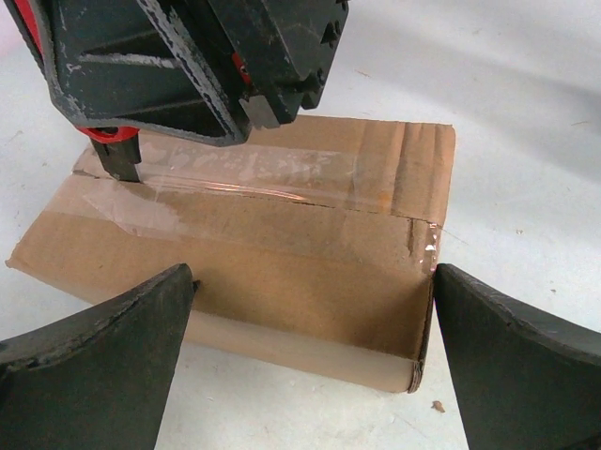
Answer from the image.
shallower of the point at 387,306 and the point at 257,197 = point at 387,306
the point at 361,97 range from camera (inches) = 15
depth of the point at 510,46 (inches) = 15
closer: the point at 361,335 or the point at 547,203 = point at 361,335
the point at 257,197 / the point at 361,97 distance (inches) = 9
the point at 387,306–the point at 547,203 distance (inches) = 8
measured depth of the point at 71,178 (inches) = 8
